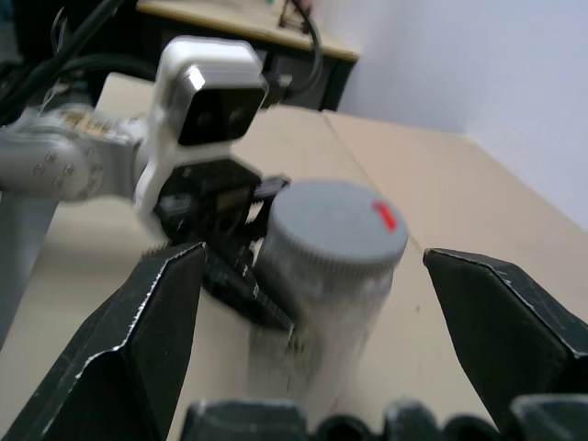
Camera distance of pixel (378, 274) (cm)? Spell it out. thirteen centimetres
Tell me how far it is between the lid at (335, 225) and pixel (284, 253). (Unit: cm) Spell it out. two centimetres
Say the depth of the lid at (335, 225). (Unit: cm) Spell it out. thirteen centimetres
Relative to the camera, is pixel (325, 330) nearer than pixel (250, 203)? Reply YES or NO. YES
